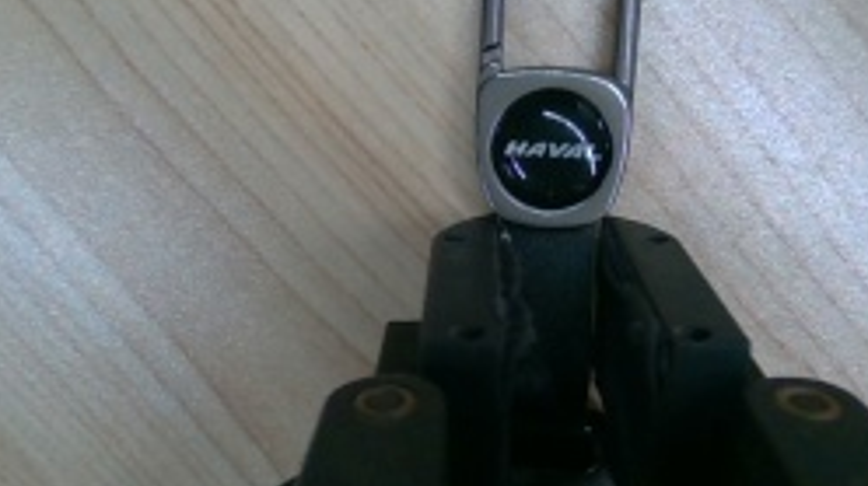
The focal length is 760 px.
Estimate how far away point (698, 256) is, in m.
0.110
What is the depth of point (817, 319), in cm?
11.1
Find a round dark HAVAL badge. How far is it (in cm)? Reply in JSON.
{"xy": [551, 141], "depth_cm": 8.3}
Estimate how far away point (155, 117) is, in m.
0.109
